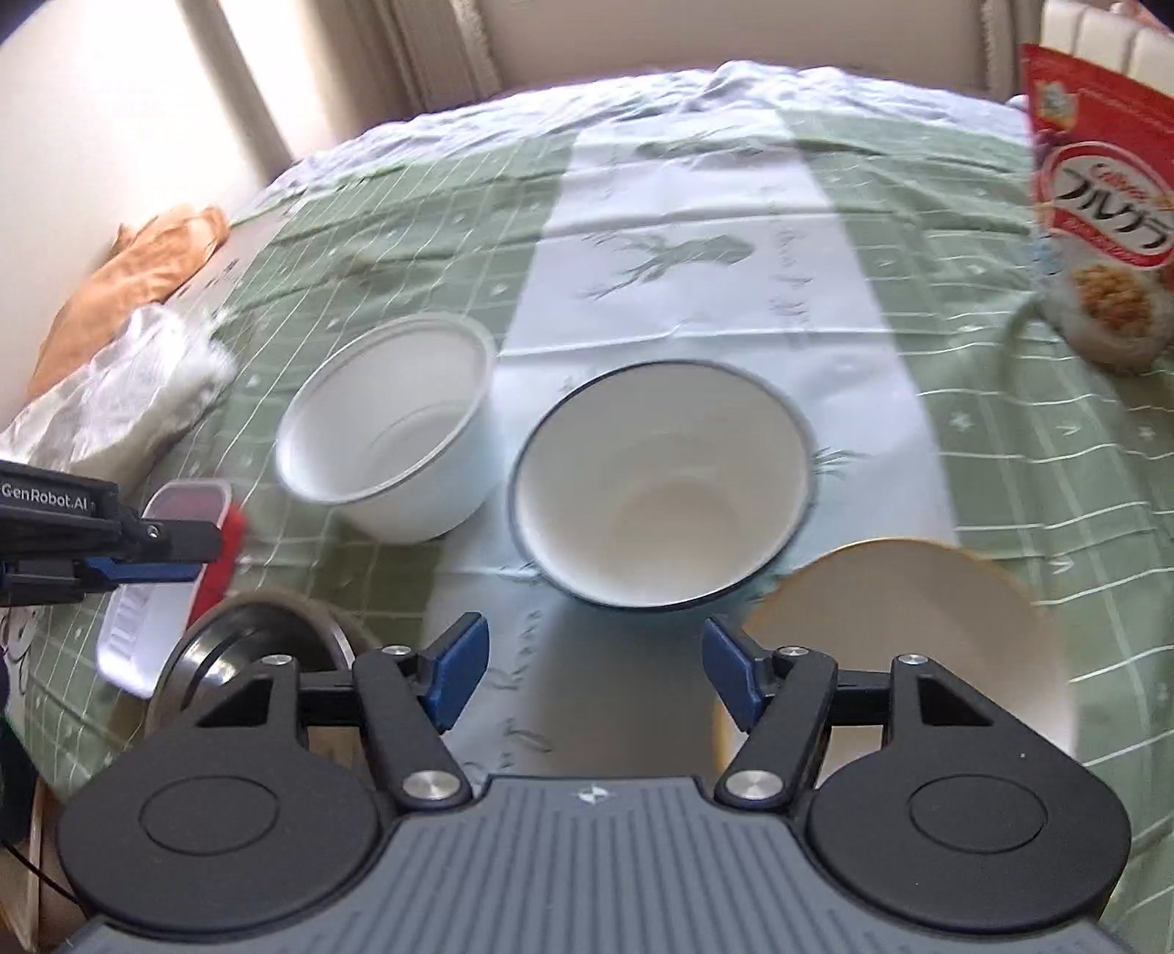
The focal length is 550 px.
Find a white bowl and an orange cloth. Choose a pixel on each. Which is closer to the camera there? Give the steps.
White bowl: pixel (666, 481), depth ≈ 31.5 cm
Orange cloth: pixel (152, 260), depth ≈ 77.0 cm
Depths: 31.5 < 77.0
Closer to the camera: white bowl
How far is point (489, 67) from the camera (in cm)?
158.5
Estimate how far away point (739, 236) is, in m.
0.463
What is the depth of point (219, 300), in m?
0.687
